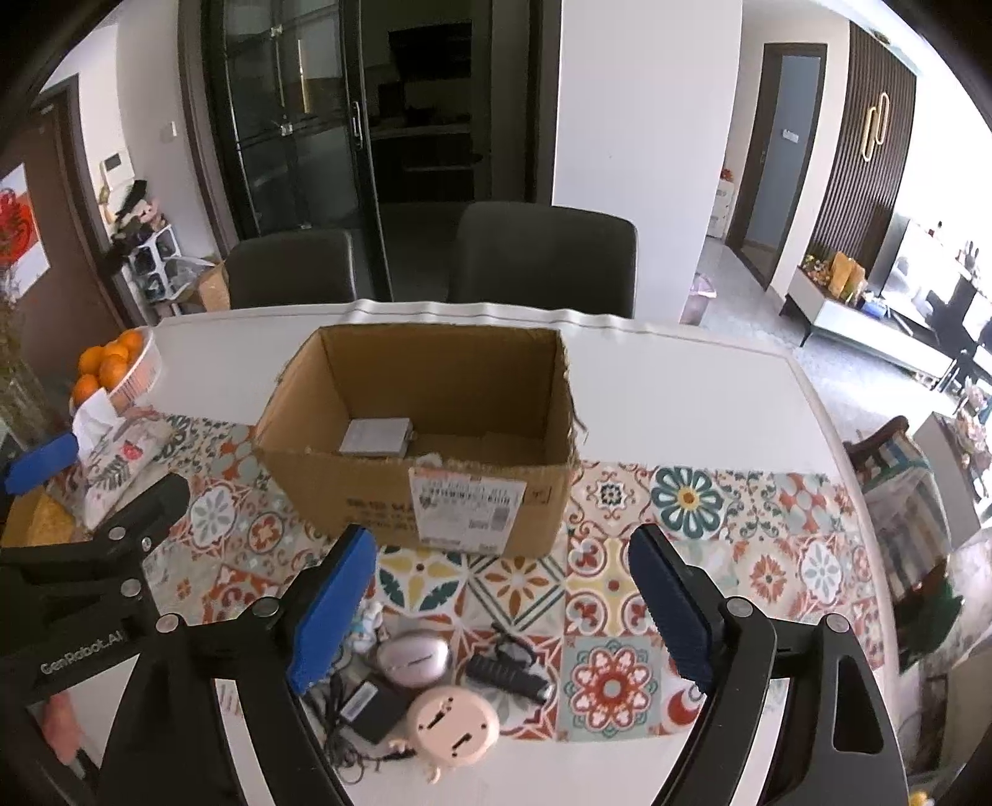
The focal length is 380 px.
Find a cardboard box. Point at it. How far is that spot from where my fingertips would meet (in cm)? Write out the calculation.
Where the fingertips would meet: pixel (504, 532), depth ≈ 12.9 cm
Cardboard box: pixel (487, 395), depth ≈ 38.9 cm
Ahead = object depth - fingertip depth = 38.9 - 12.9 = 26.0 cm
Right of the fingertips ≈ -1.5 cm
Down from the fingertips ≈ -6.8 cm
Total distance = √(ahead² + right² + down²) = √(26.0² + (-1.5)² + (-6.8)²) = 26.9 cm
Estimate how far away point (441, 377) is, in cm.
37.4
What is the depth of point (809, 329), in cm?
177.7
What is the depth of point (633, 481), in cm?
40.9
